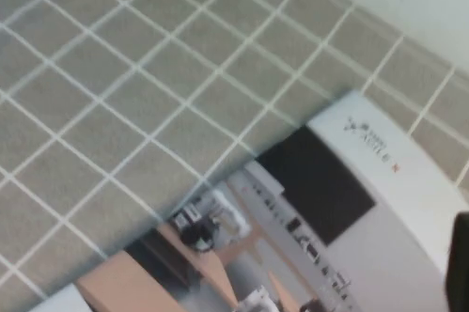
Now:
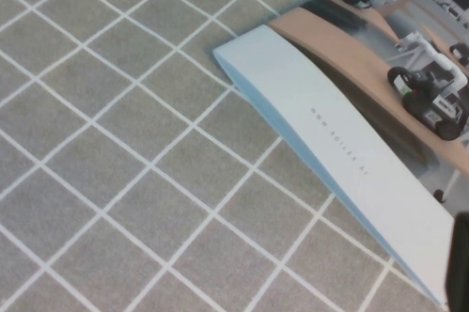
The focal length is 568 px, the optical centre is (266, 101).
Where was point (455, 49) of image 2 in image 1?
[306, 310]
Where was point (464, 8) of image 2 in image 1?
[327, 243]
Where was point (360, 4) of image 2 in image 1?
[200, 244]
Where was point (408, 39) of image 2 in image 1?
[249, 300]
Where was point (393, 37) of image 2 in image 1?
[231, 299]
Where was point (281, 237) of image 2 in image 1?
out of view
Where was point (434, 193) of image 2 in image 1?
out of view
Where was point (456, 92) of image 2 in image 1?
out of view
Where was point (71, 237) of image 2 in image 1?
out of view
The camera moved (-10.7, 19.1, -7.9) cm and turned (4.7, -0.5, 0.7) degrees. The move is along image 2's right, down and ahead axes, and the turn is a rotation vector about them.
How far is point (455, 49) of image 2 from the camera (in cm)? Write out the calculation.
Match in image 1: (306, 310)
Lens distortion: small
Corrected for the turn = (306, 310) rotated by (-4.7, 0.5, -0.7) degrees = (315, 364)
Disparity in y = 364 − 49 = 315 px
Pixels from centre = 364 − 101 = 263 px
Depth = (focal length × move down − pixels from centre × move ahead) ÷ disparity = (568 × 19.1 − 263 × (-7.9)) ÷ 315 = (10848.8 − (-2077.7)) ÷ 315 = 12926.5 ÷ 315 = 41.0 cm
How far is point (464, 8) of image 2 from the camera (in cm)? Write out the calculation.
Match in image 1: (327, 243)
Lens distortion: small
Corrected for the turn = (327, 243) rotated by (-4.7, 0.5, -0.7) degrees = (336, 293)
Disparity in y = 293 − 8 = 285 px
Pixels from centre = 293 − 101 = 192 px
Depth = (focal length × move down − pixels from centre × move ahead) ÷ disparity = (568 × 19.1 − 192 × (-7.9)) ÷ 285 = (10848.8 − (-1516.8)) ÷ 285 = 12365.6 ÷ 285 = 43.4 cm
